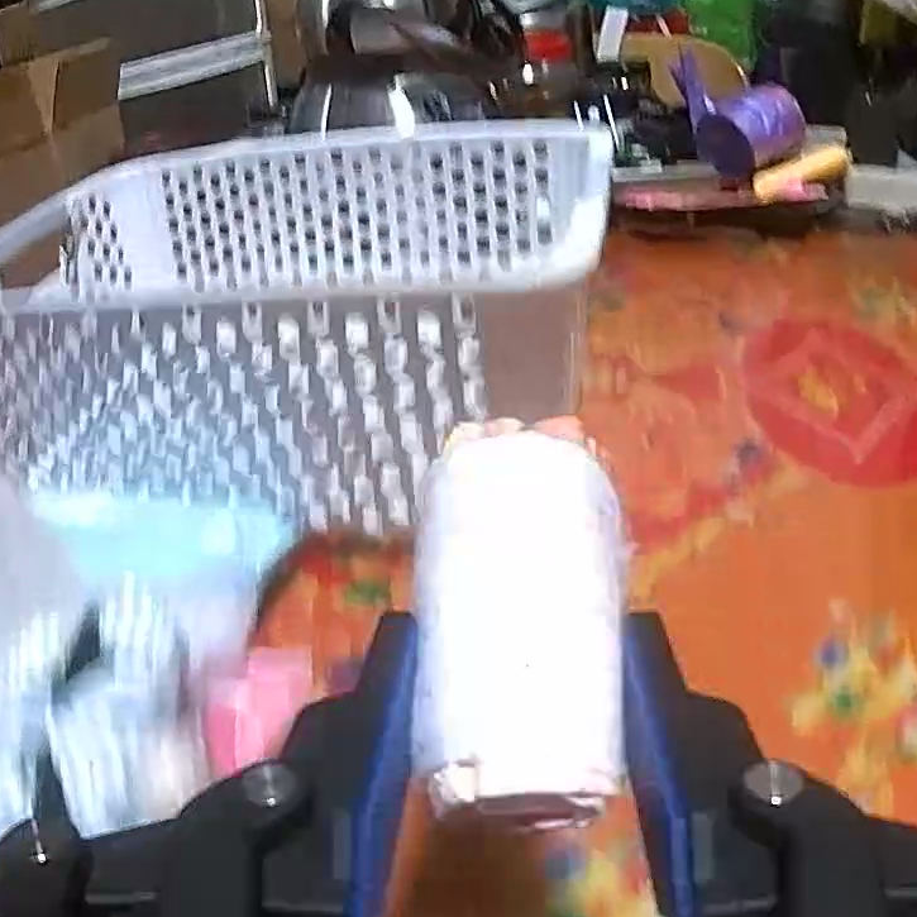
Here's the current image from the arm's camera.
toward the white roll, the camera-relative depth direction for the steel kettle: closer
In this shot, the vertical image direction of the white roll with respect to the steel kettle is down.
